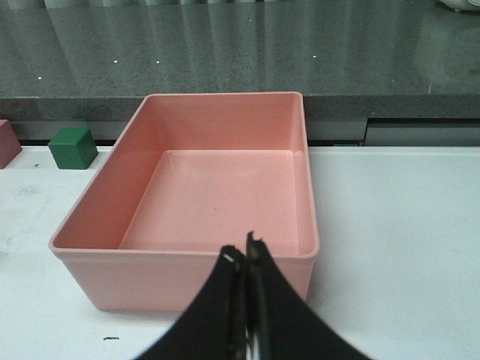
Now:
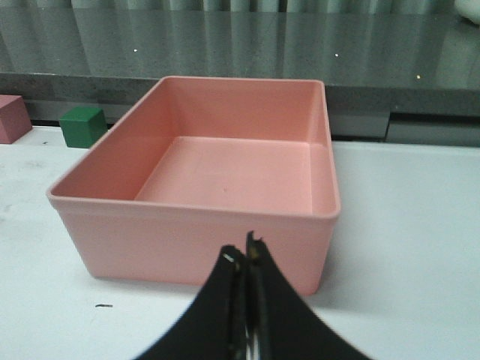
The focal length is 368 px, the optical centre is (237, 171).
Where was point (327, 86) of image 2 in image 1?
[305, 97]
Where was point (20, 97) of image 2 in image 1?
[6, 121]
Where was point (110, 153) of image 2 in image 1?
[103, 189]
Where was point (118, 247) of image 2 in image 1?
[119, 286]
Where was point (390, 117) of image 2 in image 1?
[367, 121]
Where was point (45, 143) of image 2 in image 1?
[36, 166]
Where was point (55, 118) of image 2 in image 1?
[43, 136]
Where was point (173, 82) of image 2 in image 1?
[157, 100]
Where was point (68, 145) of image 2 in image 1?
[60, 168]
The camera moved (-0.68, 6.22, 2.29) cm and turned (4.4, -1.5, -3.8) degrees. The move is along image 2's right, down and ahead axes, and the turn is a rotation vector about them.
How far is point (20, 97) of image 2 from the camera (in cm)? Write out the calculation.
Same point in image 1: (6, 121)
Lens distortion: small
Without the rotation = (6, 121) rotated by (-4.4, 1.5, 3.8) degrees = (24, 136)
Shift in y = 136 − 97 = 39 px
Pixels from centre = 136 − 171 = -35 px
Depth = (focal length × move down − pixels from centre × move ahead) / shift = (368 × 6.22 − (-35) × 2.29) / 39 = (2288.96 − (-80.15)) / 39 = 2369.11 / 39 = 60.7 cm
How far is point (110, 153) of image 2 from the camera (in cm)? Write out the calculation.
Same point in image 1: (103, 189)
Lens distortion: small
Without the rotation = (103, 189) rotated by (-4.4, 1.5, 3.8) degrees = (111, 209)
Shift in y = 209 − 153 = 56 px
Pixels from centre = 209 − 171 = 38 px
Depth = (focal length × move down − pixels from centre × move ahead) / shift = (368 × 6.22 − 38 × 2.29) / 56 = (2288.96 − 87.02) / 56 = 2201.94 / 56 = 39.3 cm
